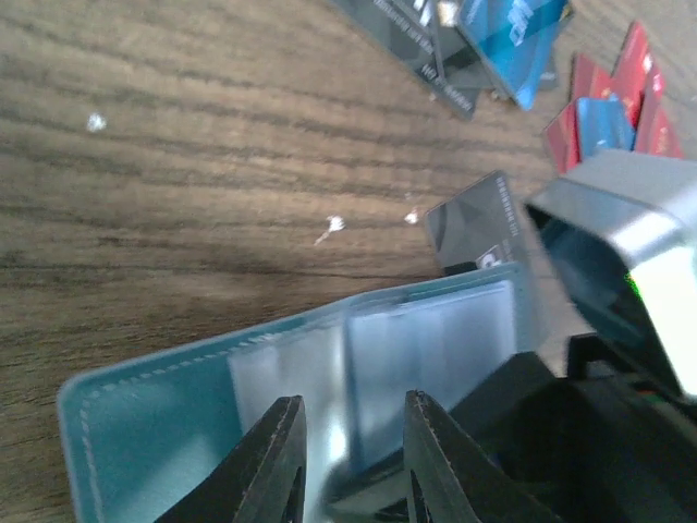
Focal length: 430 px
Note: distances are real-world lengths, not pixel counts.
Going straight from the point at (505,24) to the point at (248,289) covers 15.7 centimeters.
Relative to the camera, the point at (234,157) sits at a depth of 11.6 centimeters.
From the viewpoint of this photo, the point at (418,460) is 8.4 centimeters away.
Between the point at (248,289) and the point at (532,135), the greater distance from the camera belongs to the point at (532,135).
When the point at (505,24) and the point at (339,73) are compared by camera distance, the farther is the point at (505,24).
The camera depth at the point at (98,248) is 9.8 centimeters.
A straight line from the point at (234,157) to the point at (532,135) would be 14.5 centimeters long.
